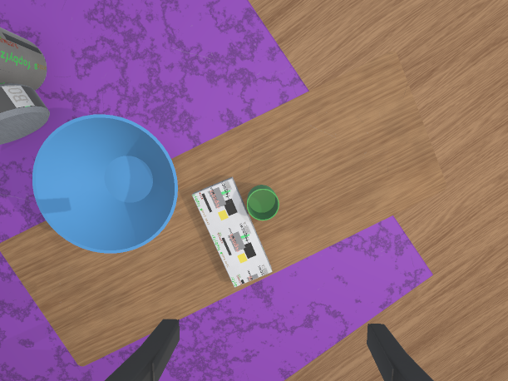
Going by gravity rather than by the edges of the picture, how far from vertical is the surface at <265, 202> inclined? 90 deg
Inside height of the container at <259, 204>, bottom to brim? 4 centimetres
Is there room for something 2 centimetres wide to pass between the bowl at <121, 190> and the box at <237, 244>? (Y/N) Y
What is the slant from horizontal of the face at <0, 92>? 45 deg
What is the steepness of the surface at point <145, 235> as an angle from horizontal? 59 deg
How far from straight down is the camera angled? 9 deg
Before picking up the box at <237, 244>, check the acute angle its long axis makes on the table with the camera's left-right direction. 67 deg
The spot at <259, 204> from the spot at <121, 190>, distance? 18 centimetres
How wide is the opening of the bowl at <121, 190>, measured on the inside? 15 centimetres
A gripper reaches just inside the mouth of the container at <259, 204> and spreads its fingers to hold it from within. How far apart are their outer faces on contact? 4 centimetres
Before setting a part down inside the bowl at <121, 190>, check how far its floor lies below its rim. 7 centimetres
